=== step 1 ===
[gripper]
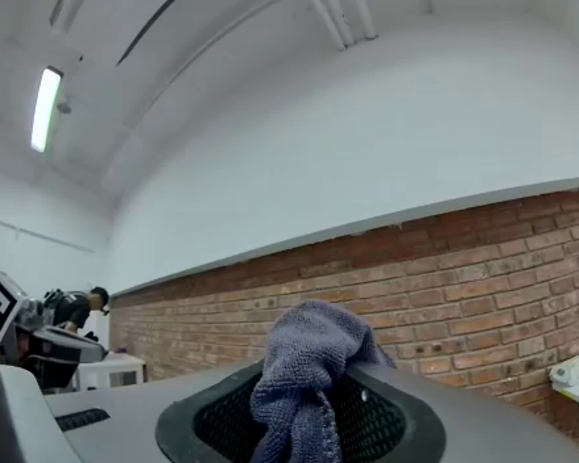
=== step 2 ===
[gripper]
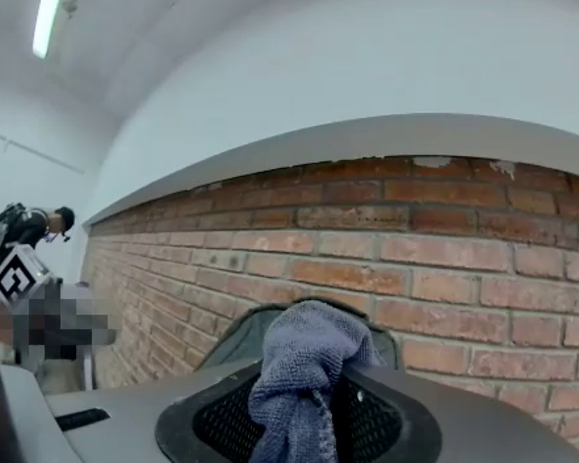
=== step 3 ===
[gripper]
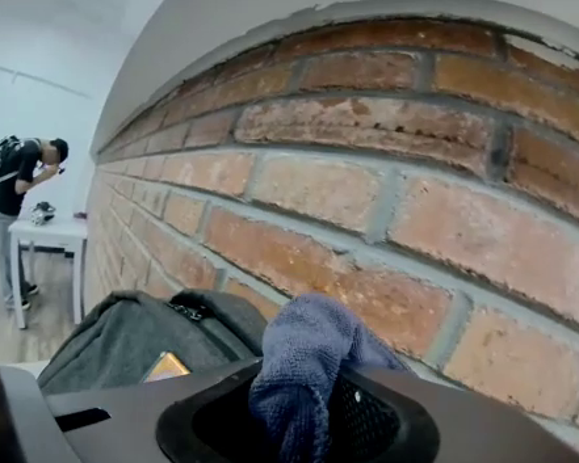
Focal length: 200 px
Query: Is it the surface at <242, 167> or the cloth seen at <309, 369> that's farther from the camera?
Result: the surface at <242, 167>
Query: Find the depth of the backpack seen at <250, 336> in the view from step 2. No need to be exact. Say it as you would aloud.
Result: twenty-nine centimetres
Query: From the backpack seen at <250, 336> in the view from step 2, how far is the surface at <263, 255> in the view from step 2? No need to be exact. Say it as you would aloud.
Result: twenty centimetres
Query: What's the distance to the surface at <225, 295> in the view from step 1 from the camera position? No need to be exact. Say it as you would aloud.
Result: one hundred five centimetres
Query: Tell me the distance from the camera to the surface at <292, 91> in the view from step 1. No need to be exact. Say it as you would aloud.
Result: one hundred six centimetres
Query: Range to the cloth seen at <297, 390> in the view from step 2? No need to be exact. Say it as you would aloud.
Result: six centimetres
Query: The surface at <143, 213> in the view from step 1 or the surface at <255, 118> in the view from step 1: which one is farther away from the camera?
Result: the surface at <143, 213> in the view from step 1
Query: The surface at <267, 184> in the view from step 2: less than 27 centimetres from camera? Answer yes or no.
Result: no
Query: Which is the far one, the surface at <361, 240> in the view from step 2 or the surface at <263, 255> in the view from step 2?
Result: the surface at <263, 255> in the view from step 2
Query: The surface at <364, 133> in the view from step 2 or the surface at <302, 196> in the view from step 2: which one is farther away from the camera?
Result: the surface at <302, 196> in the view from step 2
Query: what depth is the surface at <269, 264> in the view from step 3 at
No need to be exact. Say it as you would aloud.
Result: fifteen centimetres
